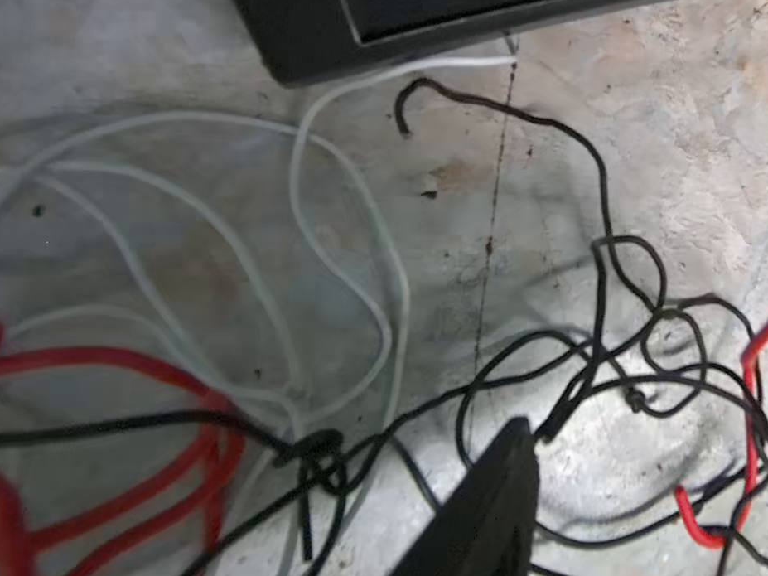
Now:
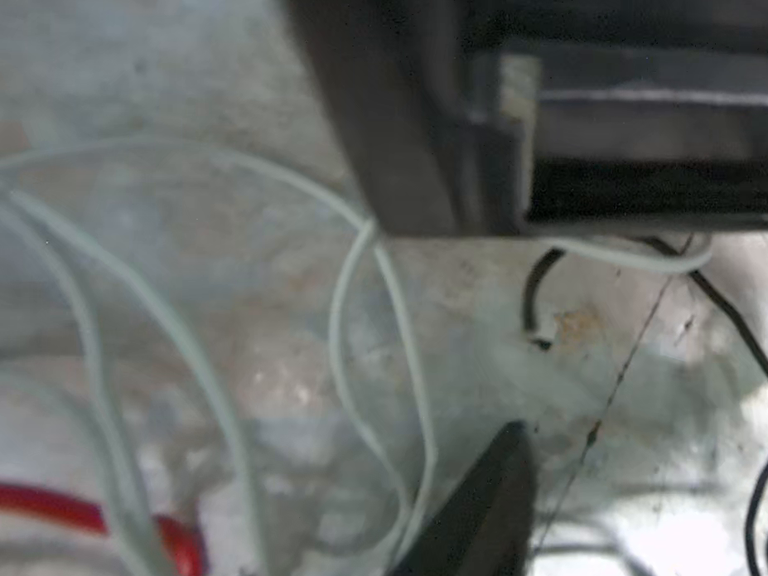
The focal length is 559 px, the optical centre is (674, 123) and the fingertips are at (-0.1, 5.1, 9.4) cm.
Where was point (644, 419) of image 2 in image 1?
[522, 225]
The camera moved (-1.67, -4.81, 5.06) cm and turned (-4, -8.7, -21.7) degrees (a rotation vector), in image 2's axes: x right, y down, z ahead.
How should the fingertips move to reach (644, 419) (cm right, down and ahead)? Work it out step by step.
Same point in image 1: (522, 225)
Lens distortion: small
Without the rotation = (522, 225) rotated by (4, 8.7, 21.7) degrees = (591, 138)
Parallax in y = 138 − 419 = -281 px
Pixels from centre = 138 − 123 = 15 px
Depth = (focal length × move down − pixels from centre × move ahead) ÷ parallax = (559 × (-4.81) − 15 × 5.06) ÷ (-281) = (-2688.79 − 75.9) ÷ (-281) = -2764.69 ÷ (-281) = 9.8 cm
Right of the camera ≈ -0.5 cm
Down from the camera ≈ 4.9 cm
Offset = (right, down, depth) − fingertips = (-0.5, 4.9, 9.8) − (-0.1, 5.1, 9.4) = (-0.4, -0.2, 0.4) cm
Between the fingers? maybe
